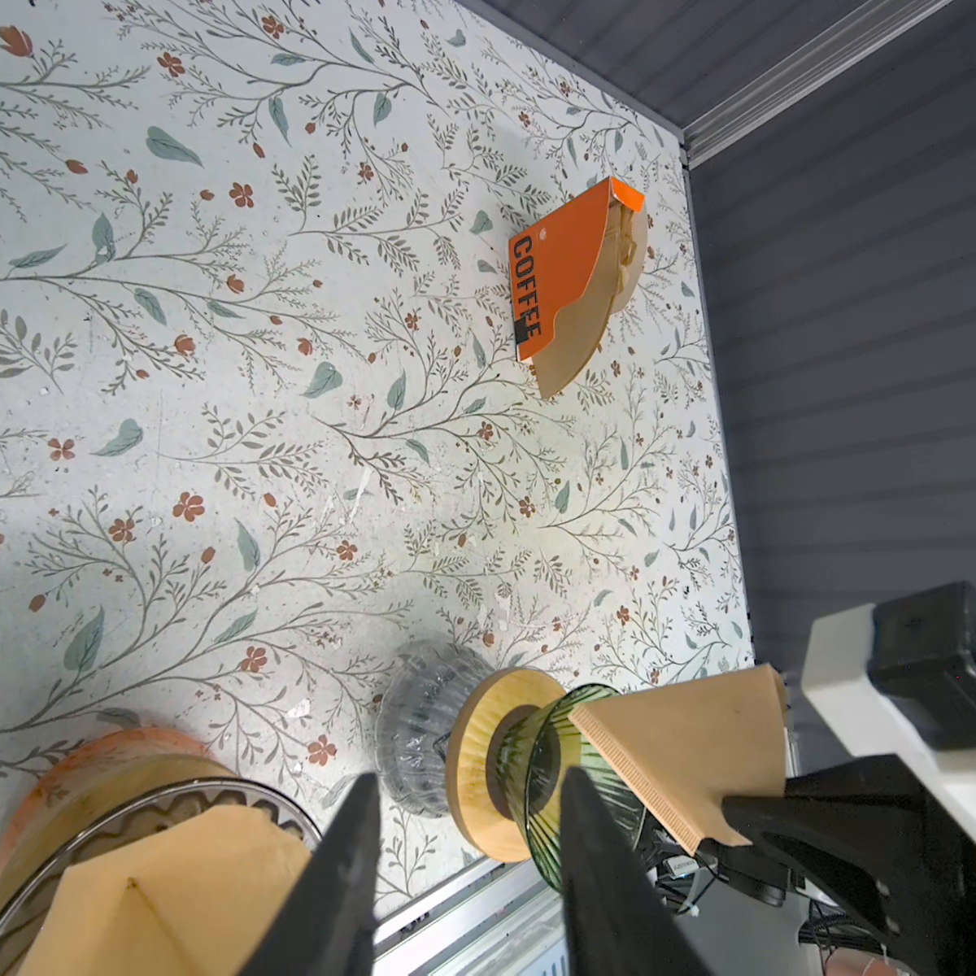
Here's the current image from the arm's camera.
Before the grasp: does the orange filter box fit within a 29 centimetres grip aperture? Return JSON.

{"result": true}

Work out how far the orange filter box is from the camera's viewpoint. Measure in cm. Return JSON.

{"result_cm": 45.7}

